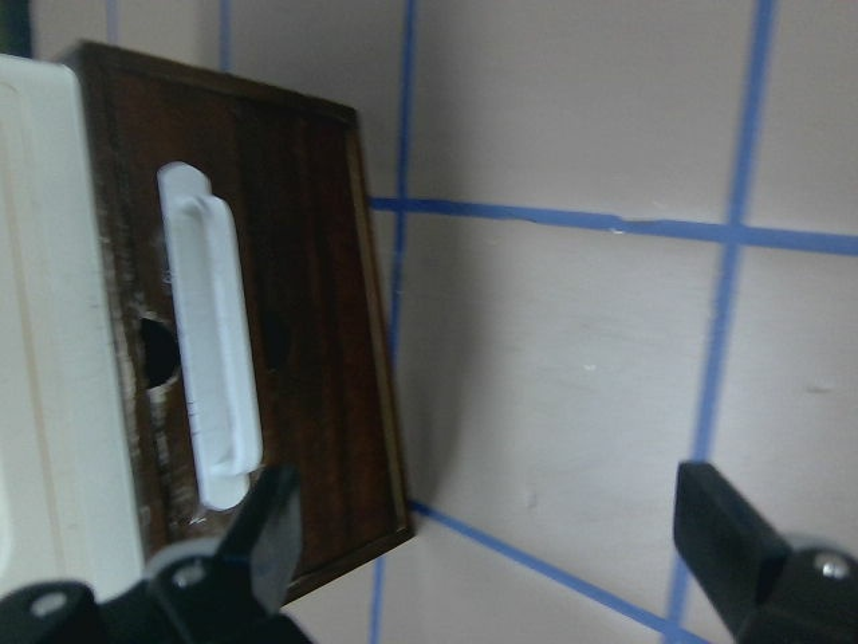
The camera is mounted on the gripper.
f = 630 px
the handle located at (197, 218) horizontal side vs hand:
Left.
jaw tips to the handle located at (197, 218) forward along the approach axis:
21.6 cm.
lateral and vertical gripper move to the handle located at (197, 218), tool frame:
Left 15.6 cm, up 5.4 cm.
